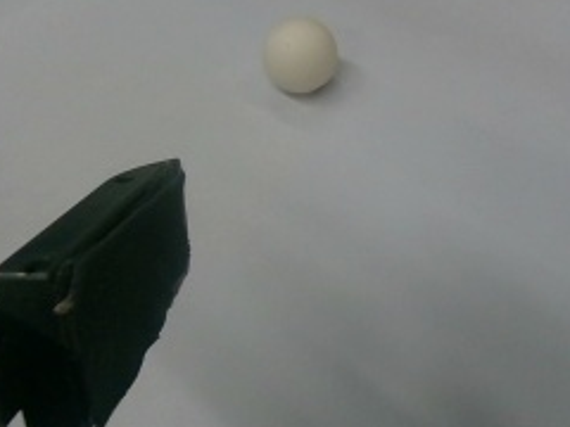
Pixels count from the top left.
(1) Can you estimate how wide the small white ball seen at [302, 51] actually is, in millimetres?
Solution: 36 mm or so.
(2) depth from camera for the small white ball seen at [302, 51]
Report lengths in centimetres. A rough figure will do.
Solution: About 26 cm from the camera.
